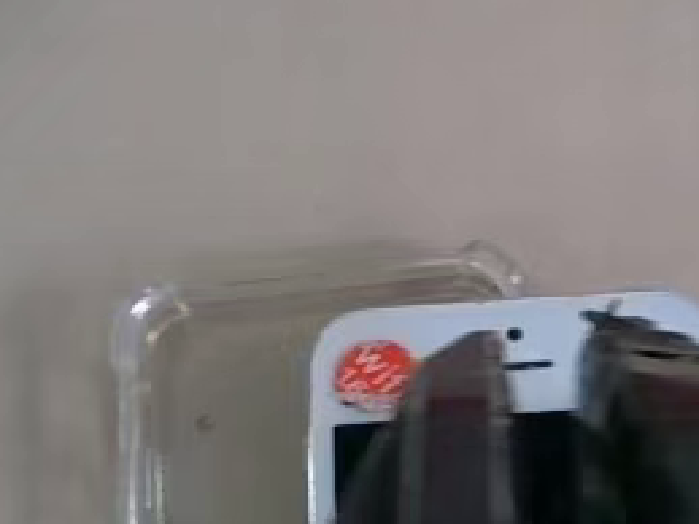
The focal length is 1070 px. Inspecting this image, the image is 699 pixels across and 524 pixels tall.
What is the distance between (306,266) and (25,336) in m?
0.043

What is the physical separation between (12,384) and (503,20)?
9.6 centimetres

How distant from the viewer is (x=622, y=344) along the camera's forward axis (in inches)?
3.30

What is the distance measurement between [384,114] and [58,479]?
2.92 inches

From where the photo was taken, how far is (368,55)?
17.7 cm

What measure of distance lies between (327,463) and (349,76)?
73 mm

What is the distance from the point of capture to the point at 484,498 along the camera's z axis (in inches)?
2.68

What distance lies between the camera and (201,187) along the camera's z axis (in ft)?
0.558

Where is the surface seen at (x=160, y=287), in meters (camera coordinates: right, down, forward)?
(-0.028, 0.004, 0.163)

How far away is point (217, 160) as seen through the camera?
0.172 m

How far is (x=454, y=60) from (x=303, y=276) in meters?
0.045

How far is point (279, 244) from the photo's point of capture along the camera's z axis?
164 mm

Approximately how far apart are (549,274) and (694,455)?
0.092m

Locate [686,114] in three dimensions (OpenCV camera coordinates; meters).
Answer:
(0.054, -0.023, 0.166)

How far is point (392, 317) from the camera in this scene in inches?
5.31

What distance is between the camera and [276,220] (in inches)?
6.55

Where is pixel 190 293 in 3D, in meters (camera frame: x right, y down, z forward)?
(-0.023, 0.005, 0.163)

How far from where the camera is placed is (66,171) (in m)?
0.173
